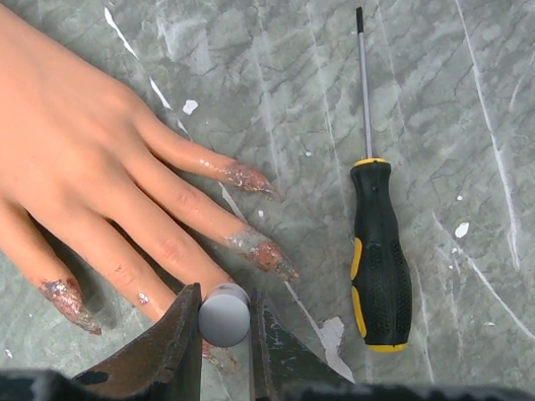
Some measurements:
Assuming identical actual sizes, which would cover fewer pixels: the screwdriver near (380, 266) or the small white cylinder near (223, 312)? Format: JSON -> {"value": "the screwdriver"}
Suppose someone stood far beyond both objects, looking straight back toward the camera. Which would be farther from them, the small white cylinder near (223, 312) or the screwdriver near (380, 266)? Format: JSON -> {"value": "the small white cylinder"}
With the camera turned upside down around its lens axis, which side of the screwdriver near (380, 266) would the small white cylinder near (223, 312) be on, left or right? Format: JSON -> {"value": "right"}
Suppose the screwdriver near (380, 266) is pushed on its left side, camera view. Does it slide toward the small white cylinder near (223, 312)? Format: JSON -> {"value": "no"}
